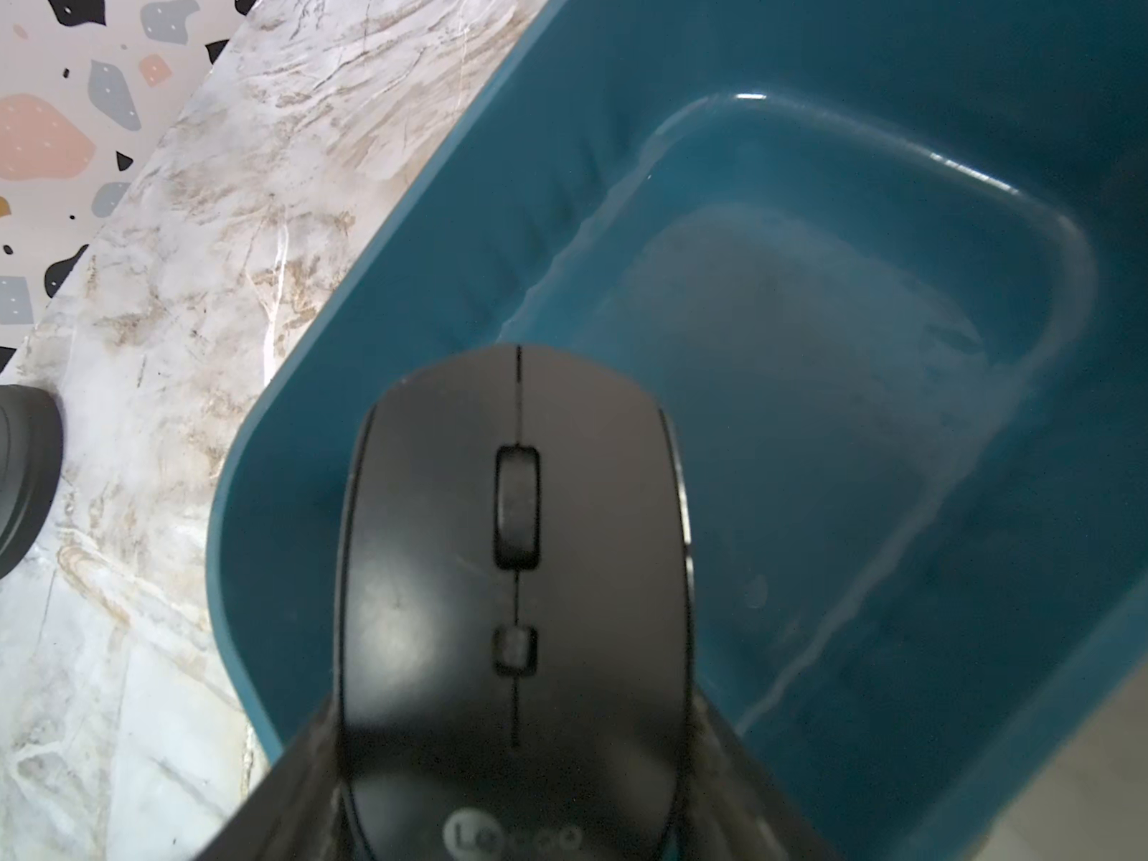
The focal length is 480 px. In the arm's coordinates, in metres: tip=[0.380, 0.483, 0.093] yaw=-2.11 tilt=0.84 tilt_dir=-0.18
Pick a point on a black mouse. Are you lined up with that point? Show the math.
Black mouse: pixel (513, 641)
Spot straight below the gripper: (517, 703)
Offset right in the image ≈ 0.013 m
Offset up in the image ≈ 0.014 m
Image right, in the arm's axes = (cos(yaw), sin(yaw)) = (cos(-2.11), sin(-2.11)) = (-0.513, -0.858)
Image up, in the arm's axes = (-sin(yaw), cos(yaw)) = (0.858, -0.513)
Move = offset right · image right + offset up · image up = 0.013 · (-0.513, -0.858) + 0.014 · (0.858, -0.513) = (0.005, -0.018) m
Goal = tip + move = (0.380, 0.483) + (0.005, -0.018) = (0.385, 0.465) m
Length of the move = √(0.005² + (-0.018)²) = 0.019 m
Lined up (within 0.02 m)? 0.019 < 0.02, so yes
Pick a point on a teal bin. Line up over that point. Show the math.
Teal bin: pixel (862, 219)
Spot straight below the gripper: (517, 703)
Offset right in the image ≈ 0.092 m
Offset up in the image ≈ 0.123 m
Image right, in the arm's axes = (cos(yaw), sin(yaw)) = (cos(-2.11), sin(-2.11)) = (-0.513, -0.858)
Image up, in the arm's axes = (-sin(yaw), cos(yaw)) = (0.858, -0.513)
Move = offset right · image right + offset up · image up = 0.092 · (-0.513, -0.858) + 0.123 · (0.858, -0.513) = (0.058, -0.142) m
Goal = tip + move = (0.380, 0.483) + (0.058, -0.142) = (0.438, 0.341) m
Length of the move = √(0.058² + (-0.142)²) = 0.153 m
Lined up to begin with (within 0.02 m)? 0.153 ≥ 0.02, so no
